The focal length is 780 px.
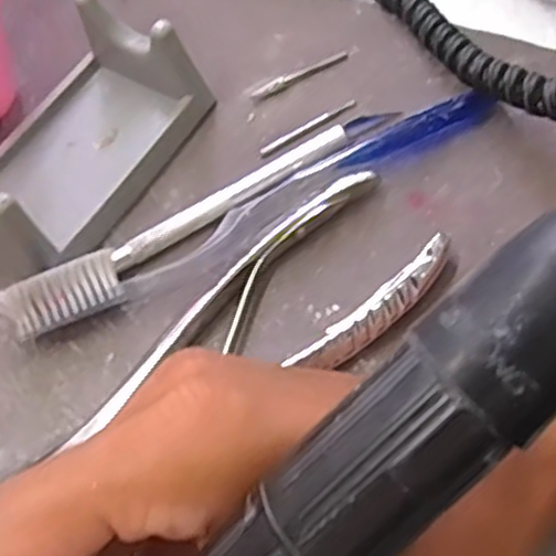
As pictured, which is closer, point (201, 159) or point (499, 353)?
point (499, 353)

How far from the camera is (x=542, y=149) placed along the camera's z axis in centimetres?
28.2

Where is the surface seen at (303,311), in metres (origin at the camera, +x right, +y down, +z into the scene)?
(0.009, 0.011, 0.264)

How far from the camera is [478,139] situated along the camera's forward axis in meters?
0.285

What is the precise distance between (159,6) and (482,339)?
0.262 meters

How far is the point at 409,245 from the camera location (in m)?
0.268

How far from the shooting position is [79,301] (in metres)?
0.264

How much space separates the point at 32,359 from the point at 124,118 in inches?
3.77

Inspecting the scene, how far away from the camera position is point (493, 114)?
287mm

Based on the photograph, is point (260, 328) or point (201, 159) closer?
point (260, 328)

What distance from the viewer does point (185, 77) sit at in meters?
0.293

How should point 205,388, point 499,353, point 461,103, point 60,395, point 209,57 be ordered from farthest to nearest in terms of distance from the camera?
point 209,57
point 461,103
point 60,395
point 205,388
point 499,353

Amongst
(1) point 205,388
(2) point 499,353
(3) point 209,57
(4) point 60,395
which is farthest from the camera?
(3) point 209,57

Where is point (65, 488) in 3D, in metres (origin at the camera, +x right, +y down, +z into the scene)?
(-0.037, 0.037, 0.147)

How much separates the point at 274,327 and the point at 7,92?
14.6cm

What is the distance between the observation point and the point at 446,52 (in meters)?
0.293

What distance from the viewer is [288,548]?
13.5cm

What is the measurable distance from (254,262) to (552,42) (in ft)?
0.528

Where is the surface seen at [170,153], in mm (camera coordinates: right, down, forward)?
(-40, -47, 299)

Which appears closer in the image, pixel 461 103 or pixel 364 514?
pixel 364 514

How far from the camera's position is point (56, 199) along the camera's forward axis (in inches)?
11.39

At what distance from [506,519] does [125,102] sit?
212 millimetres
